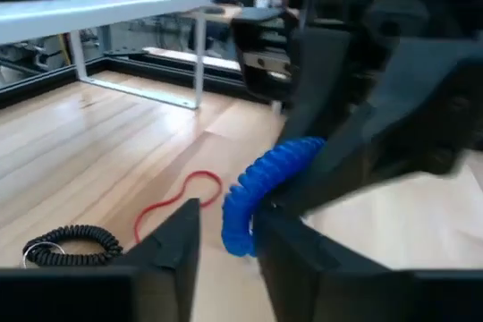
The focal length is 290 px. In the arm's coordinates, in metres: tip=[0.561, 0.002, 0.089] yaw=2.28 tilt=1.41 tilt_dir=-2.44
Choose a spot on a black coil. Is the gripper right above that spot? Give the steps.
Black coil: pixel (41, 255)
Where the gripper would land: (228, 214)
Error right in the image ≈ -0.104 m
Error up in the image ≈ 0.038 m (measured in the arm's xy plane; from this camera angle, the point appears below the landing spot)
Image right, in the arm's axes = (cos(yaw), sin(yaw)) = (cos(2.28), sin(2.28)) = (-0.651, 0.759)
Image up, in the arm's axes = (-sin(yaw), cos(yaw)) = (-0.759, -0.651)
Move = error right × image right + error up × image up = -0.104 × (-0.651, 0.759) + 0.038 × (-0.759, -0.651) = (0.039, -0.104) m
Target = tip + move = (0.561, 0.002) + (0.039, -0.104) = (0.600, -0.102) m
Distance to move = √(0.039² + (-0.104)²) = 0.111 m
Lined up (within 0.02 m)? 0.111 ≥ 0.02, so no
